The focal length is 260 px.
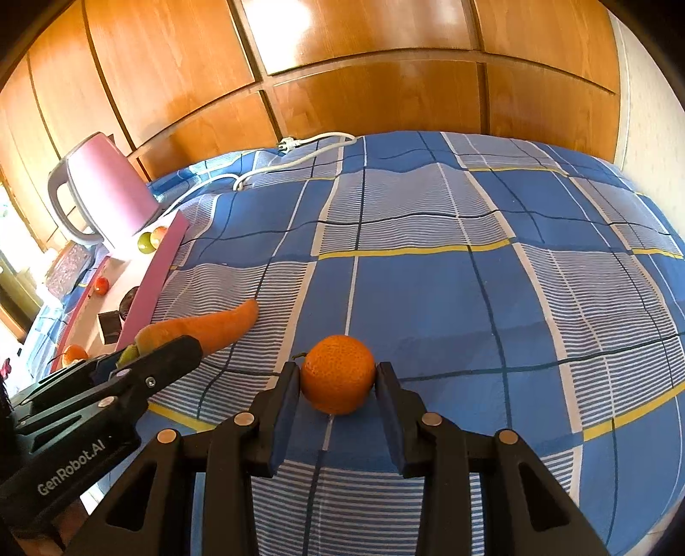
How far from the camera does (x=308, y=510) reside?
0.10 metres

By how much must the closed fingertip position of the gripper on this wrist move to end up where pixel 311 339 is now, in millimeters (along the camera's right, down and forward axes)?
(-17, -10, 40)

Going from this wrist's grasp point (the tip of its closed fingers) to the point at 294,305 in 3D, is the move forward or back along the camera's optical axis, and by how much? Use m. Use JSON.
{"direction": "forward", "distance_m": 0.064}

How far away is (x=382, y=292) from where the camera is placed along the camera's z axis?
18.3 cm

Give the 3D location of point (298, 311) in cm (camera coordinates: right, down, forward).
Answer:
(-2.7, 0.9, 18.8)

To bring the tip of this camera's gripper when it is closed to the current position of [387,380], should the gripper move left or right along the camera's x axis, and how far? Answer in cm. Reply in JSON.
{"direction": "right", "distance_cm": 2.0}

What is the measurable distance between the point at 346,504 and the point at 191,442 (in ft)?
0.26

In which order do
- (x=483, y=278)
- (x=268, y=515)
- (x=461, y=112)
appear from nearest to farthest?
1. (x=268, y=515)
2. (x=483, y=278)
3. (x=461, y=112)

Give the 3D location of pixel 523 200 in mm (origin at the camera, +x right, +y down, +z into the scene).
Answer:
(201, -105, 217)

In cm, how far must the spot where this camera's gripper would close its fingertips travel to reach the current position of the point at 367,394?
2.2

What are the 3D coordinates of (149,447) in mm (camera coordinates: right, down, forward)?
(-58, 46, 57)

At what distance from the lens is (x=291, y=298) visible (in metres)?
0.20

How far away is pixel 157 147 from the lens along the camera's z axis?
0.44 m

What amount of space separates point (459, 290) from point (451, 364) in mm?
58

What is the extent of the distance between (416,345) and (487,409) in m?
0.06

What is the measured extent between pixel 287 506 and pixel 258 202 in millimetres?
321

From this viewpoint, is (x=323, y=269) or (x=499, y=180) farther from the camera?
(x=499, y=180)

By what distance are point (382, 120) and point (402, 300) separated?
38.8cm

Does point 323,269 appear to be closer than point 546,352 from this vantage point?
No

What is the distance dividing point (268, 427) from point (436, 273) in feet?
0.51

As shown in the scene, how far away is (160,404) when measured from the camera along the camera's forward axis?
15.3cm

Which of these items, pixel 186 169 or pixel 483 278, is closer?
pixel 483 278

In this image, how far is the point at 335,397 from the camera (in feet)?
0.36

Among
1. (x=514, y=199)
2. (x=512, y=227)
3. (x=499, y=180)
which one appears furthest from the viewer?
(x=499, y=180)

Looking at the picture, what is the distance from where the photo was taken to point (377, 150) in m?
0.35

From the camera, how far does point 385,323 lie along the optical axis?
165 millimetres

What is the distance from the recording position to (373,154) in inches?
13.39
